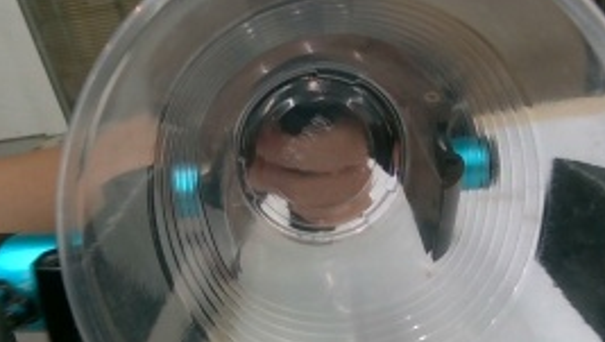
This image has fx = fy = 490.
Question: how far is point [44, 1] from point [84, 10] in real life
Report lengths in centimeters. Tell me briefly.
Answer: About 18 cm, straight-line.

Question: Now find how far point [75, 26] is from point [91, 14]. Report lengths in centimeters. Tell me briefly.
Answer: About 10 cm, straight-line.

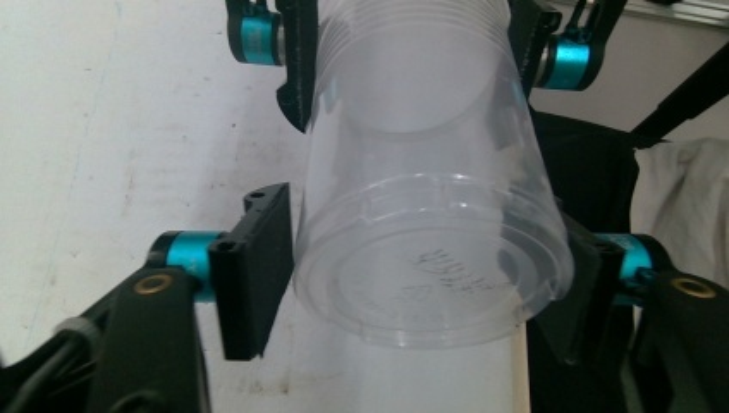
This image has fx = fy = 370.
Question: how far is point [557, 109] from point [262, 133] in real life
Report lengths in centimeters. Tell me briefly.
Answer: About 93 cm, straight-line.

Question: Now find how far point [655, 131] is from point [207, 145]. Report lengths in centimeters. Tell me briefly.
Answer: About 65 cm, straight-line.

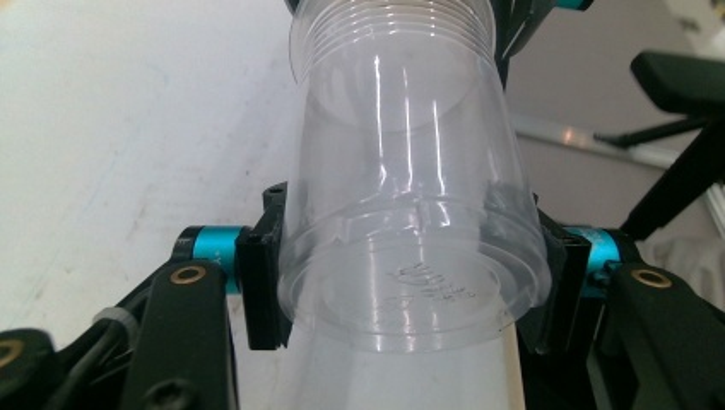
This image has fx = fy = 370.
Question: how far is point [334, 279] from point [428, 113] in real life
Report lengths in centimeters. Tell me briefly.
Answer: About 4 cm, straight-line.

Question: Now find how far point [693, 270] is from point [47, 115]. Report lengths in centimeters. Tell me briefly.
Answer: About 64 cm, straight-line.

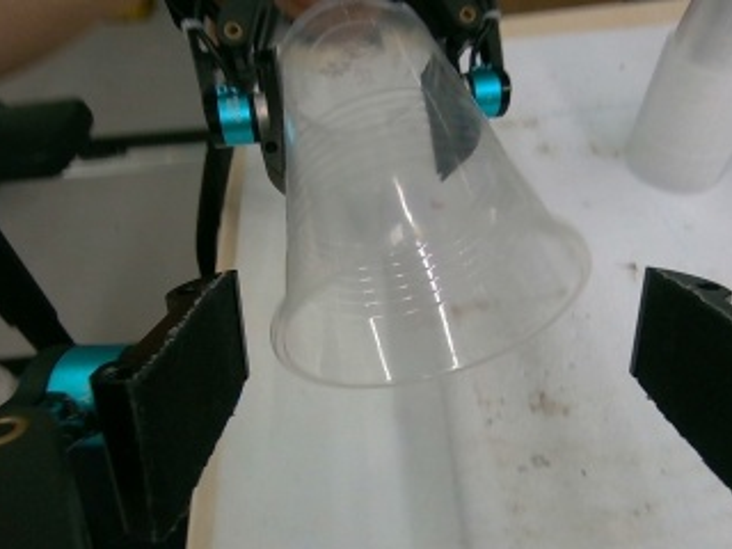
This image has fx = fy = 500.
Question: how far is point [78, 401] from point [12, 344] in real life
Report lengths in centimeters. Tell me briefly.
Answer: About 118 cm, straight-line.

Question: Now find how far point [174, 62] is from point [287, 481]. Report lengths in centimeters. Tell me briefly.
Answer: About 184 cm, straight-line.

